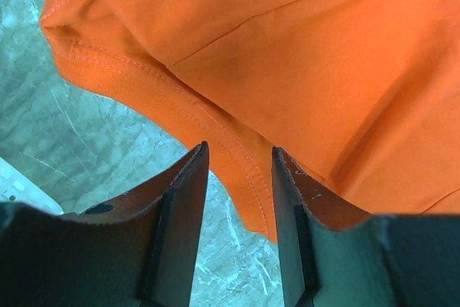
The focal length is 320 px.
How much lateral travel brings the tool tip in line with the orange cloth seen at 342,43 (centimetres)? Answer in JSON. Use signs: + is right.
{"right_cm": 6.2}
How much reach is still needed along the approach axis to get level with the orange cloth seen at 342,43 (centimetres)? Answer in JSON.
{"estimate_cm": 8.3}
